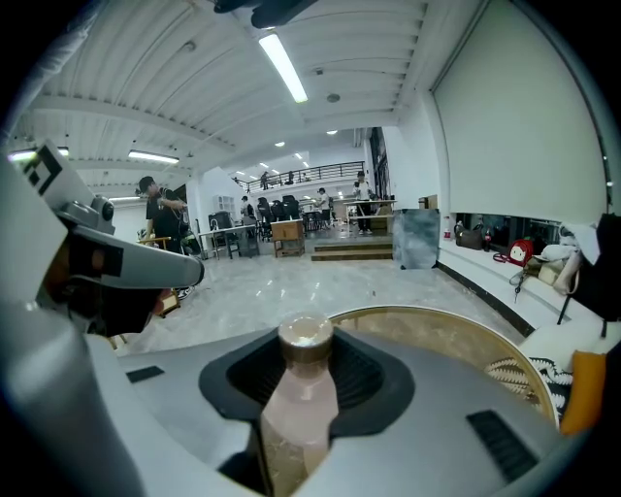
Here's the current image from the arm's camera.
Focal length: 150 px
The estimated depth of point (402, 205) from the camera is 284.0 cm.
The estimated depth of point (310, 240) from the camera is 329.6 cm.
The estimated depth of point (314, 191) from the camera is 471.2 cm.
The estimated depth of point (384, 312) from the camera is 39.9 cm.
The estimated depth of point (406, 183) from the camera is 248.4 cm.
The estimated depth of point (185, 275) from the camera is 9.7 cm.
